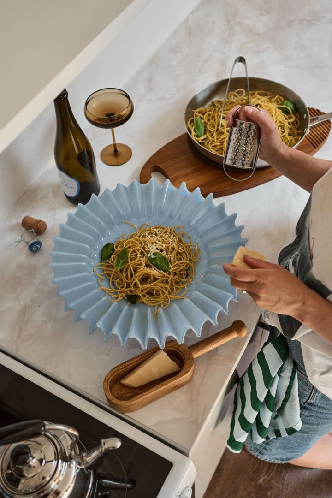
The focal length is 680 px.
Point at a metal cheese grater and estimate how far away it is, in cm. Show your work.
Pixel: (240, 136)
Endpoints: (239, 56), (243, 180)
Span in pixels = √((243 − 239)² + (180 − 56)²) = 124 px
Actual span ≈ 25.0 cm
Distance from the camera = focal length × actual span / span in pixels = 680 × 25.0 / 124 = 137.1 cm
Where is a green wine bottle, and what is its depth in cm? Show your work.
Pixel: (73, 155)
Endpoints: (60, 93), (84, 203)
Span in pixels = √((84 − 60)² + (203 − 93)²) = 113 px
Actual span ≈ 23.9 cm
Distance from the camera = focal length × actual span / span in pixels = 680 × 23.9 / 113 = 143.8 cm
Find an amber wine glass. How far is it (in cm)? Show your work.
Pixel: (111, 118)
Endpoints: (105, 88), (118, 165)
Span in pixels = √((118 − 105)² + (165 − 88)²) = 78 px
Actual span ≈ 17.0 cm
Distance from the camera = focal length × actual span / span in pixels = 680 × 17.0 / 78 = 148.2 cm
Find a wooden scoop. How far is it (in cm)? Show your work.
Pixel: (165, 382)
Endpoints: (108, 400), (245, 325)
Span in pixels = √((245 − 108)² + (400 − 325)²) = 156 px
Actual span ≈ 28.6 cm
Distance from the camera = focal length × actual span / span in pixels = 680 × 28.6 / 156 = 124.7 cm
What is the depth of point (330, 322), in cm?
117.1
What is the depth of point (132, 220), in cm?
143.9
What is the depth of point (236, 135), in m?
1.378
